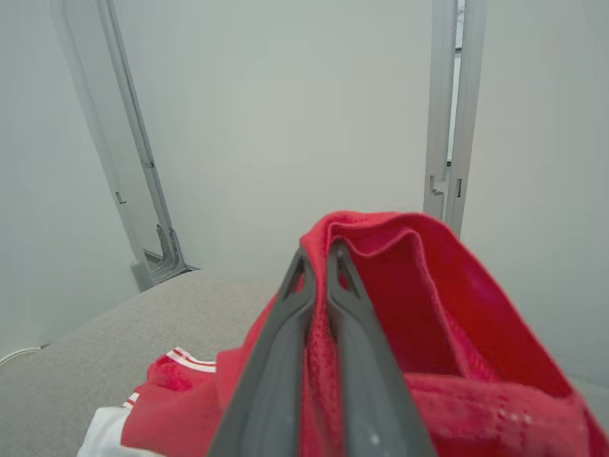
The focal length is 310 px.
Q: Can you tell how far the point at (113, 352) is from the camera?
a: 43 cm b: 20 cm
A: a
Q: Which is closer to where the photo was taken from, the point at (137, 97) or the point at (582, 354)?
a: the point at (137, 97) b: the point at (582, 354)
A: b
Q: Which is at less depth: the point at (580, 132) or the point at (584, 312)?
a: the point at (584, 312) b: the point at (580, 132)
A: b
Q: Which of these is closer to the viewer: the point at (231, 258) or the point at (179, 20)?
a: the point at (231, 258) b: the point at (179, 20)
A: b
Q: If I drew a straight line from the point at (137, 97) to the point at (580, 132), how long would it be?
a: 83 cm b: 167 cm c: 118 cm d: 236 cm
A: c
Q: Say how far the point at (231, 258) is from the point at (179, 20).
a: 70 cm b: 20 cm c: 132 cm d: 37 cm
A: a
